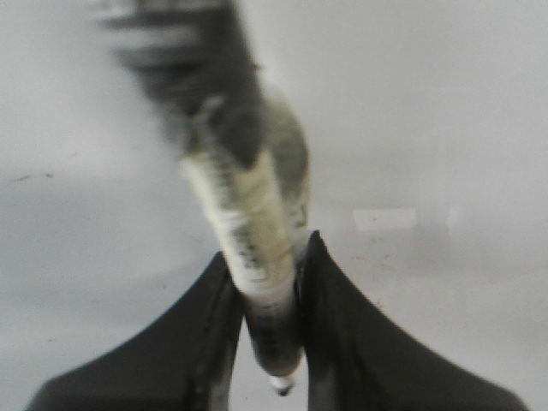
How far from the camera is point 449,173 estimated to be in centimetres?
12.5

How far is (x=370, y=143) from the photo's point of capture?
11.8cm

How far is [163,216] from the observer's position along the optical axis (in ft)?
0.376

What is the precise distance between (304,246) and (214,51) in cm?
5.5

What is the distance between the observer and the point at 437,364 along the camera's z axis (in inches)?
2.60

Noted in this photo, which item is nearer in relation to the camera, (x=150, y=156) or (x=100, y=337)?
(x=150, y=156)

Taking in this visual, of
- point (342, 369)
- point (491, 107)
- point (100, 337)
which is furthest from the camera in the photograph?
point (100, 337)

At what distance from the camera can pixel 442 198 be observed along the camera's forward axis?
129 mm

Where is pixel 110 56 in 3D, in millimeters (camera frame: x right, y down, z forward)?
(-35, -28, 90)

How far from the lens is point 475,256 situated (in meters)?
0.142

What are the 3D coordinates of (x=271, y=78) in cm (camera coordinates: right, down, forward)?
(-0.1, -2.7, 10.7)

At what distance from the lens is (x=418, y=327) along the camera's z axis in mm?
157

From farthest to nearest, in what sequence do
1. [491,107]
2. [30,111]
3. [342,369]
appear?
[491,107] > [30,111] > [342,369]

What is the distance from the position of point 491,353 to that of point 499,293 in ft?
0.112

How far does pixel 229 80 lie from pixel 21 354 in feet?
0.396

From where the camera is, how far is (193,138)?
0.270 feet

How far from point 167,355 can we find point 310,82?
0.239 feet

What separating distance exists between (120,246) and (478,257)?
0.376ft

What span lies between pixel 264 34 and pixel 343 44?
0.065ft

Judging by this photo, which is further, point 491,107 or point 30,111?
point 491,107

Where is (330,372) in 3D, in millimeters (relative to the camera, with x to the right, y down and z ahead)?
(11, 36, 82)

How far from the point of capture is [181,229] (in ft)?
0.387
